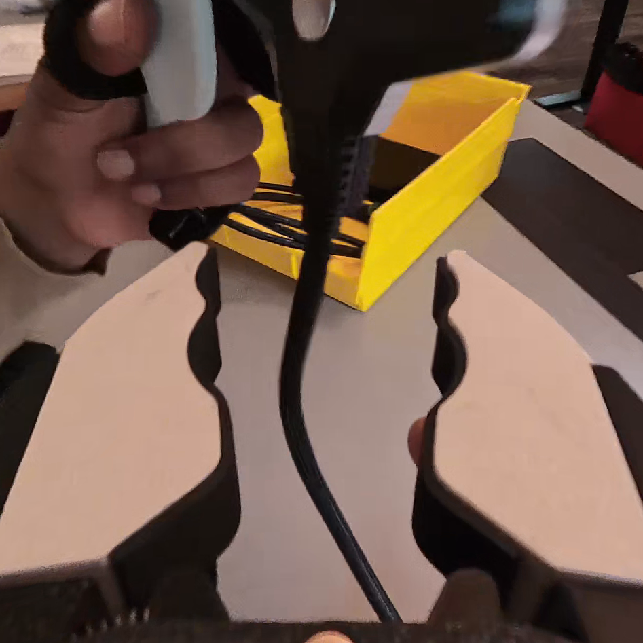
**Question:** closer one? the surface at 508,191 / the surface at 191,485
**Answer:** Pretty sure it's the surface at 191,485.

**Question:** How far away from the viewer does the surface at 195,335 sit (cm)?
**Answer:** It's roughly 10 centimeters from the lens.

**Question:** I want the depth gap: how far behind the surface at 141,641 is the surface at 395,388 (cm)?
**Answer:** Roughly 34 centimeters farther from the camera.

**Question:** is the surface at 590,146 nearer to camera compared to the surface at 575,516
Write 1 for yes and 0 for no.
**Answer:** 0

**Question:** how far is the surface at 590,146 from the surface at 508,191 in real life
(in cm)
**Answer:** 16 centimeters

